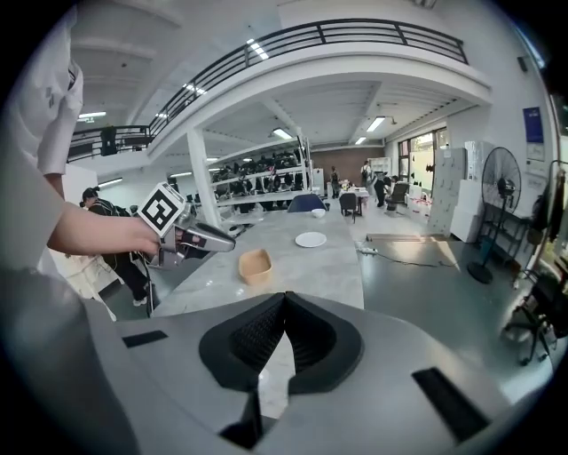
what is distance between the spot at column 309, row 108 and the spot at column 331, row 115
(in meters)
0.782
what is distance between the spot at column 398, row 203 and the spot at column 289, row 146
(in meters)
3.452
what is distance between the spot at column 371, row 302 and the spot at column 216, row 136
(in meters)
4.694
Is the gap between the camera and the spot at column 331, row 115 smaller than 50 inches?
no
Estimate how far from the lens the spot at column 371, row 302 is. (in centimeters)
95.4
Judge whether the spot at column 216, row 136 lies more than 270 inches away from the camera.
no
